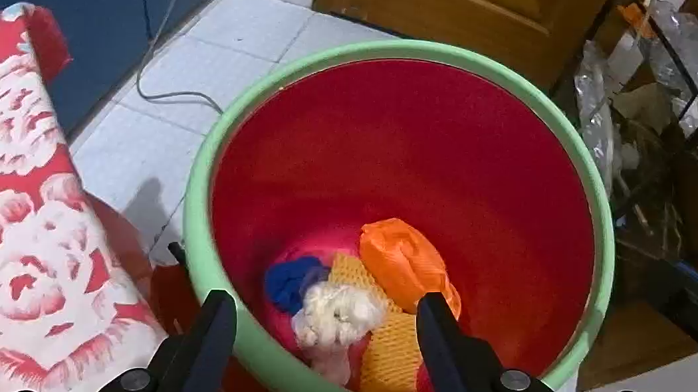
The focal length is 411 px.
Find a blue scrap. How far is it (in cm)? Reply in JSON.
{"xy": [290, 282], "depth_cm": 38.1}
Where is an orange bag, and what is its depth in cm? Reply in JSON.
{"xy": [399, 258], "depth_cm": 40.0}
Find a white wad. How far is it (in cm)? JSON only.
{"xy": [340, 311], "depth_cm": 36.2}
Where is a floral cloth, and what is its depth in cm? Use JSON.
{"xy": [7, 218], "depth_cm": 14.6}
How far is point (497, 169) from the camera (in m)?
0.305
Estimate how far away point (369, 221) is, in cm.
42.2
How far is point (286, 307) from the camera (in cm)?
37.7
